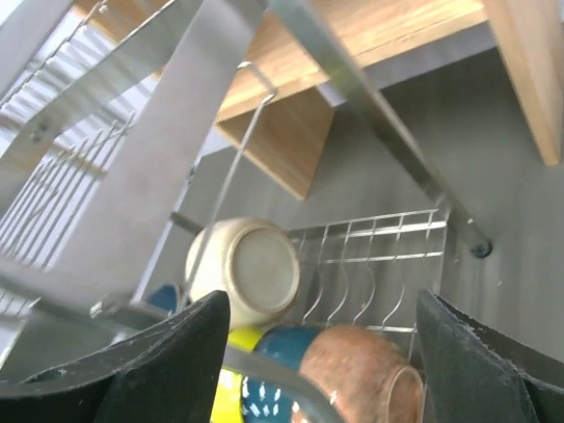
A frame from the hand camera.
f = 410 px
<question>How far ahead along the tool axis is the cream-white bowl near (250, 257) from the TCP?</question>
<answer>The cream-white bowl near (250, 257) is 8.3 inches ahead.</answer>
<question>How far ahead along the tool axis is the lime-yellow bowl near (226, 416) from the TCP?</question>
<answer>The lime-yellow bowl near (226, 416) is 1.9 inches ahead.</answer>
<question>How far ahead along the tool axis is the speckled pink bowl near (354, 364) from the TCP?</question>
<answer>The speckled pink bowl near (354, 364) is 1.8 inches ahead.</answer>
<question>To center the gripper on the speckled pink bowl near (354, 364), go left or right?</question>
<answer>For the speckled pink bowl near (354, 364), it's right.</answer>
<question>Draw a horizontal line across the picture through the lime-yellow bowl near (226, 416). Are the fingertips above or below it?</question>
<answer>In the picture, the fingertips are above the lime-yellow bowl near (226, 416).</answer>
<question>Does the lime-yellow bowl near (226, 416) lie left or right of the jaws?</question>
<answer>The answer is left.</answer>
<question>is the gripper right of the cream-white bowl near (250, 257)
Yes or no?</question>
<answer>yes</answer>
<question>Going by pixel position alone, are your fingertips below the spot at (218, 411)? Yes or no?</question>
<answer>No.</answer>
